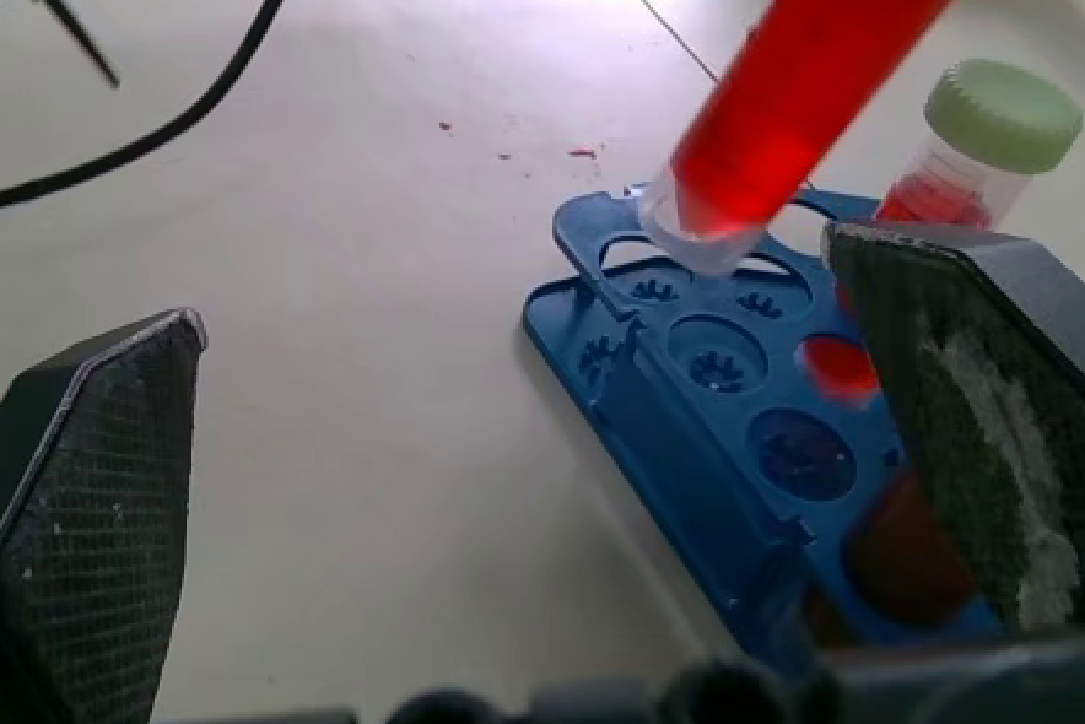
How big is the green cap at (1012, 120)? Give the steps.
True size: about 3.3 cm
Edges: (938, 83), (1069, 149)
Size in the image = sqrt((1069 - 938)^2 + (149 - 83)^2) = 147 px
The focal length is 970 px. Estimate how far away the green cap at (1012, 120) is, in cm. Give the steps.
Depth = focal length * true size / size in the image = 970 * 3.3 / 147 = 21.8 cm
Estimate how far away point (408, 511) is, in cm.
25.9
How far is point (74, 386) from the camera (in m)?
0.076
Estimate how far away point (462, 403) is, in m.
0.290
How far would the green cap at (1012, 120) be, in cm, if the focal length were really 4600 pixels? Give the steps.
Depth = focal length * true size / size in the image = 4600 * 3.3 / 147 = 103.3 cm
